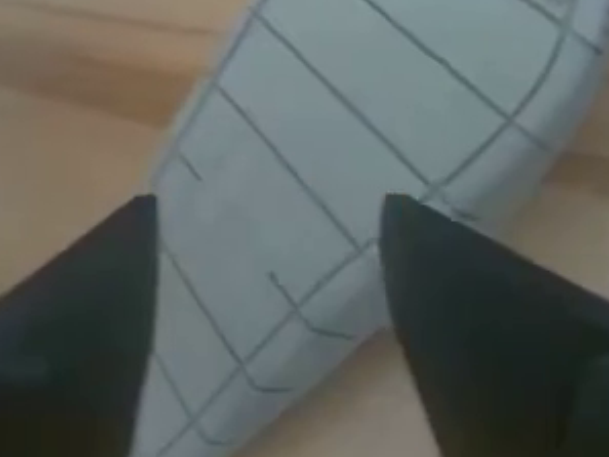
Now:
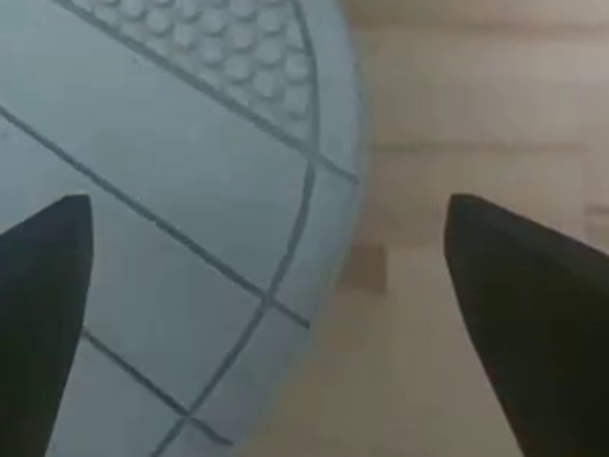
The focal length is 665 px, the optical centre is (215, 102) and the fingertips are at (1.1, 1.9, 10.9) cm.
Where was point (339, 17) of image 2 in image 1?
out of view
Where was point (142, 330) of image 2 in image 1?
[413, 130]
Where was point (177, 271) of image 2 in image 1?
[446, 94]
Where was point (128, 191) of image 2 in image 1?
[422, 39]
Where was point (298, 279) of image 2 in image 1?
[537, 111]
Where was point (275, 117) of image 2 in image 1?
[542, 0]
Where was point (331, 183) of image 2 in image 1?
[577, 49]
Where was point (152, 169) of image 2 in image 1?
[443, 26]
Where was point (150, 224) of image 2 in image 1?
[431, 60]
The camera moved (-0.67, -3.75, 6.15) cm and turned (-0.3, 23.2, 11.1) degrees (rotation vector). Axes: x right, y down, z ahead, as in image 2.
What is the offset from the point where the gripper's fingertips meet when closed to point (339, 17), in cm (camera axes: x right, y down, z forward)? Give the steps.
Same point in image 1: out of view, so can't triangulate
Estimated depth ≈ 12.4 cm
Right of the camera = (x - centre x) · depth / focal length = (339 - 215) · 12.4 / 665 = 2.3 cm
Down from the camera = (y - centre y) · depth / focal length = (17 - 102) · 12.4 / 665 = -1.6 cm
Offset = (right, down, depth) - fingertips = (2.3, -1.6, 12.4) - (1.1, 1.9, 10.9) = (1.2, -3.5, 1.5) cm
Between the fingers? no
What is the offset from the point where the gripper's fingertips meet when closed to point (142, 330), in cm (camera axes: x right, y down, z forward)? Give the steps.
Same point in image 1: (413, 130)
Lens distortion: small
Corrected for the turn = (413, 130) rotated by (0.3, -23.2, -11.1) degrees = (141, 114)
Shift in y = 114 - 330 = -216 px
Pixels from centre = 114 - 102 = 12 px
Depth = (focal length · move down - pixels from centre · move ahead) / shift = (665 · (-3.75) - 12 · 6.15) / (-216) = (-2493.75 - 73.8) / (-216) = -2567.55 / (-216) = 11.9 cm
Right of the camera = (x - centre x) · depth / focal length = (142 - 215) · 11.9 / 665 = -1.3 cm
Down from the camera = (y - centre y) · depth / focal length = (330 - 102) · 11.9 / 665 = 4.1 cm
Offset = (right, down, depth) - fingertips = (-1.3, 4.1, 11.9) - (1.1, 1.9, 10.9) = (-2.4, 2.2, 1.0) cm
Between the fingers? no
